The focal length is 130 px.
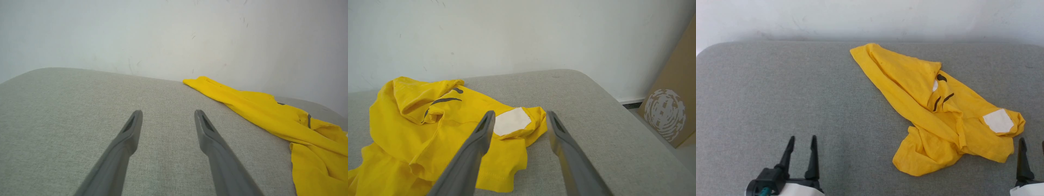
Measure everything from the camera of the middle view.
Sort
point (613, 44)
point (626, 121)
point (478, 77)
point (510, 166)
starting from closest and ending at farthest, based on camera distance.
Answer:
point (510, 166)
point (626, 121)
point (478, 77)
point (613, 44)

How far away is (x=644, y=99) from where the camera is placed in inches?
25.56

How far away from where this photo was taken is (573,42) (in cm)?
50.5

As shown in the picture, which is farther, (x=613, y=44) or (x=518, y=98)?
(x=613, y=44)

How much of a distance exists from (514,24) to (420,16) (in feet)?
0.971

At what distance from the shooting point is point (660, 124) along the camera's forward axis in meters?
0.576

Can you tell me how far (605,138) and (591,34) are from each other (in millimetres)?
431

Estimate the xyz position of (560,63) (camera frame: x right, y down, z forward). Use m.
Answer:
(0.163, -0.139, 0.554)

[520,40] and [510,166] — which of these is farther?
[520,40]

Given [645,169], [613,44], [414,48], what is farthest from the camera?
[613,44]

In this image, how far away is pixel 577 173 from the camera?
6.1 cm

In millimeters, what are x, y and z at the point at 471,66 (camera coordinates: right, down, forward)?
(-192, -122, 526)

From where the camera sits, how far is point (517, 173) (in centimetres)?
16.9

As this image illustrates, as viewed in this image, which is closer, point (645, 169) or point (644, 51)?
point (645, 169)

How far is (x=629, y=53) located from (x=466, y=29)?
0.653 metres

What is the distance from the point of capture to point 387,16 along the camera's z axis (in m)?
0.402

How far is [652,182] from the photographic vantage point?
160mm

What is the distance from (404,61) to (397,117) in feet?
1.310

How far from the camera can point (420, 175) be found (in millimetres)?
137

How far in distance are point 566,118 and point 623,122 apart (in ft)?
0.348

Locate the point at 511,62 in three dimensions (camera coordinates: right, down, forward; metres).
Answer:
(-0.035, -0.138, 0.531)

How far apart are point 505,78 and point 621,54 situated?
50.6cm

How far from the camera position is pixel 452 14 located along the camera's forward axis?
41.8 centimetres
